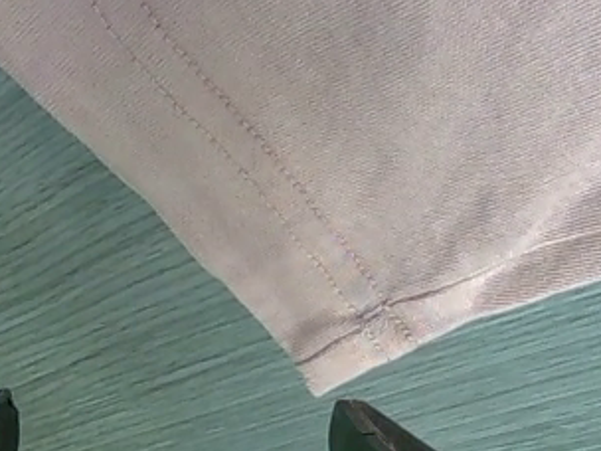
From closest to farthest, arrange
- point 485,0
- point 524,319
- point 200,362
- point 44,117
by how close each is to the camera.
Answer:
1. point 485,0
2. point 44,117
3. point 524,319
4. point 200,362

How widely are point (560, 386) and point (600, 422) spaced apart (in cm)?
1.7

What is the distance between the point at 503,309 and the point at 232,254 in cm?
5.6

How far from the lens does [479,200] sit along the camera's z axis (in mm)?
148

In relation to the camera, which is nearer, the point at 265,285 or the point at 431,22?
the point at 431,22

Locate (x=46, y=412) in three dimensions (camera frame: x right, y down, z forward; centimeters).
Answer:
(-7.4, 5.4, 21.6)

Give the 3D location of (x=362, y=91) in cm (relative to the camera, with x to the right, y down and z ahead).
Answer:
(1.0, -2.2, 13.6)

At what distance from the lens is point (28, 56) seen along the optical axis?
5.32 inches

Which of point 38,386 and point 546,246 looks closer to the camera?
point 546,246

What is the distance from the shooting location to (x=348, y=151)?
14.4cm

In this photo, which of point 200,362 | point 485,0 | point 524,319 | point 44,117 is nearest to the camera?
point 485,0

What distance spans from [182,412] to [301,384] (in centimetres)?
3.7

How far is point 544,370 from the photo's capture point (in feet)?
0.589

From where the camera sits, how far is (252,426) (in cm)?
20.7

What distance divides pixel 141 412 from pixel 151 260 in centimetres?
6.1

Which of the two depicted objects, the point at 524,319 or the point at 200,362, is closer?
the point at 524,319

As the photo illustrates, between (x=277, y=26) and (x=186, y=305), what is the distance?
73 mm

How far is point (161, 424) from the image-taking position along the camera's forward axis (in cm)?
21.3

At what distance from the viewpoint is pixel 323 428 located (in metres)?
0.204

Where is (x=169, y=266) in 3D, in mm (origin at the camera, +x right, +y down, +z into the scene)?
(-29, 9, 170)

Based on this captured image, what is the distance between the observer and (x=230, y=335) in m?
0.183

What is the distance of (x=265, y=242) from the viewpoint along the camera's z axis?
0.158 m

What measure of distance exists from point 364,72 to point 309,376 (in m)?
0.067
